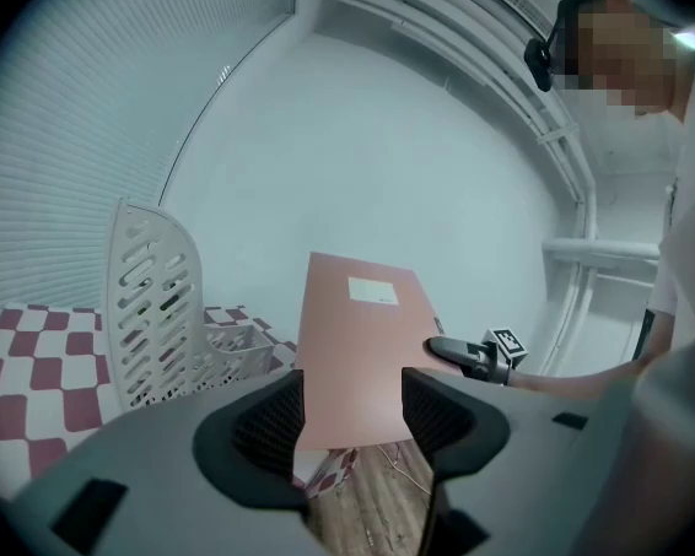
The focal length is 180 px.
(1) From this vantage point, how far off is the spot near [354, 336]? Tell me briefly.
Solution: Looks like 9.5 inches.
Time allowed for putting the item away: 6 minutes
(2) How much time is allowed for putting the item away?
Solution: The time allowed is 6 minutes.
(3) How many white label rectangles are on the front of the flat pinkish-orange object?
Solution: There is one white label rectangle on it.
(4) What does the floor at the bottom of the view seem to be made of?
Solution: Wood or wood-look planks
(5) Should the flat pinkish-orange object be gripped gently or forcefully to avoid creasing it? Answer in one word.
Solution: Gently
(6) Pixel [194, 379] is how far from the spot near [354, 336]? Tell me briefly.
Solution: That's roughly 9.4 inches.
